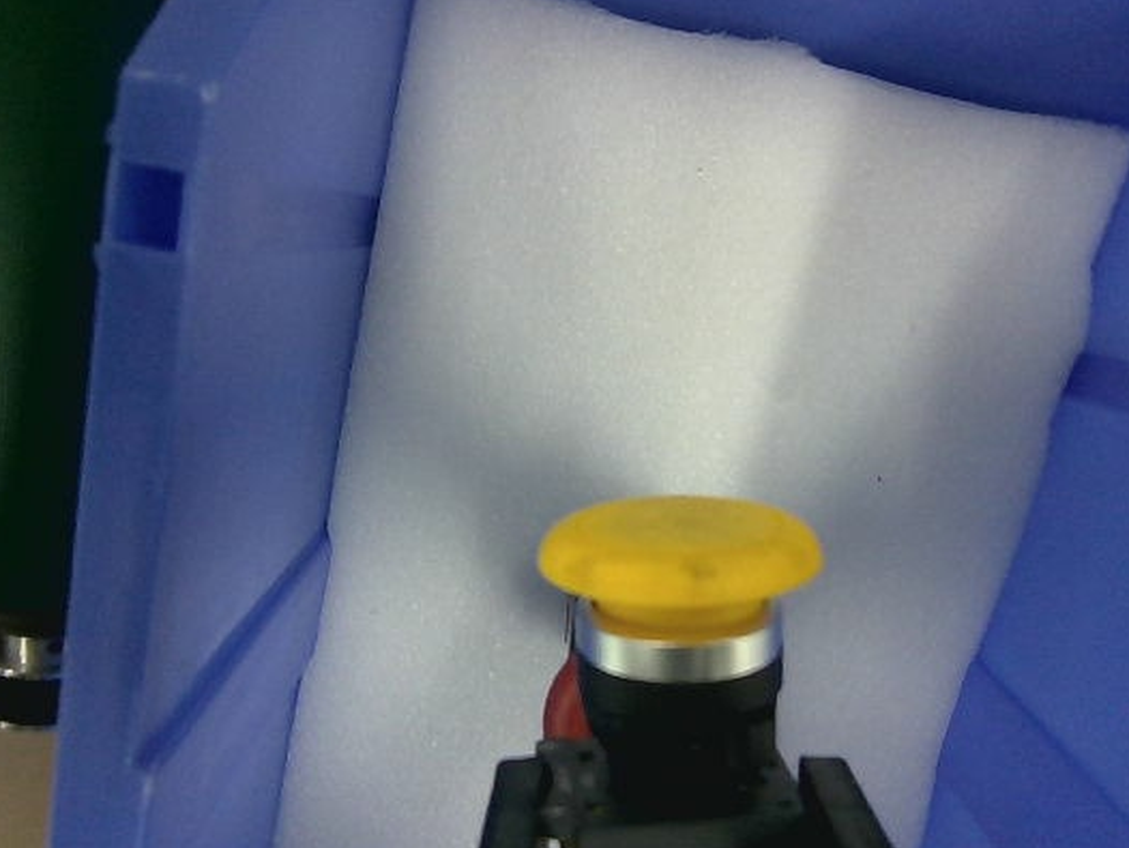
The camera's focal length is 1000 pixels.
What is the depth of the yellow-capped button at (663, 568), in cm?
16.2
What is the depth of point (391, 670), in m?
0.258
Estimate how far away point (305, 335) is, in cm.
19.3
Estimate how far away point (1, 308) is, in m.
0.198
